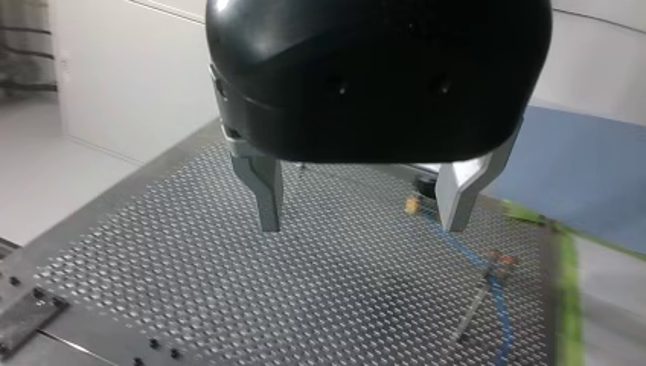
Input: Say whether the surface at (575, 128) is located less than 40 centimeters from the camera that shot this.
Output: Nope.
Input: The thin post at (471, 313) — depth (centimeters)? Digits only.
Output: 71.2
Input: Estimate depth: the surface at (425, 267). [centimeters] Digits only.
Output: 81.6
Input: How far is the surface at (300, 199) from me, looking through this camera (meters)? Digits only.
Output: 0.905
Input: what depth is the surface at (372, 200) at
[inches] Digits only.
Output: 37.6
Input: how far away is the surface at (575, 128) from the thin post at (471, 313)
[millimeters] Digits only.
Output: 555
